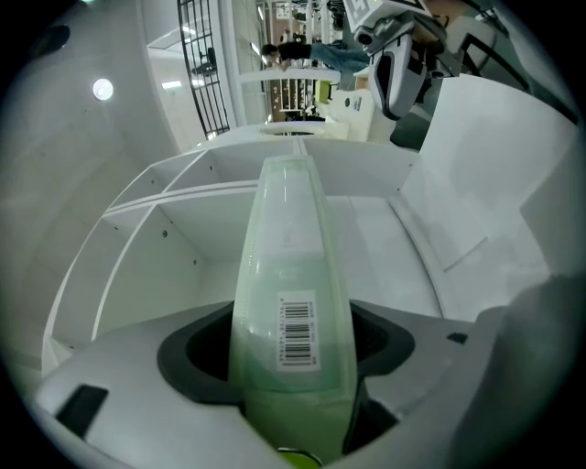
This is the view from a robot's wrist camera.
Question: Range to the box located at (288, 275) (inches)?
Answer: 3.5 in from the camera.

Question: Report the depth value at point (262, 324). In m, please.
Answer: Close to 0.071 m.

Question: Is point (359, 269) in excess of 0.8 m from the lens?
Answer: no

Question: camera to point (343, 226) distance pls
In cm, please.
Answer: Depth: 48.8 cm.

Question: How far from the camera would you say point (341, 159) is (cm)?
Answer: 46.4 cm or so.

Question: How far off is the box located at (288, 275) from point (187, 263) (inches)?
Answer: My estimate is 13.4 in.

